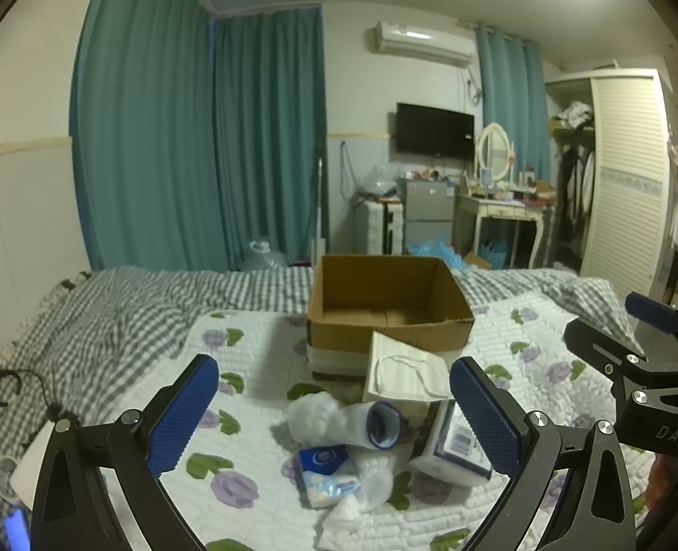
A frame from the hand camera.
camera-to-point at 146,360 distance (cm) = 29.4
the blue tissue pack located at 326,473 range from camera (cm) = 23.5
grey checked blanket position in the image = 122,319
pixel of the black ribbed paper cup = No black ribbed paper cup in this image.
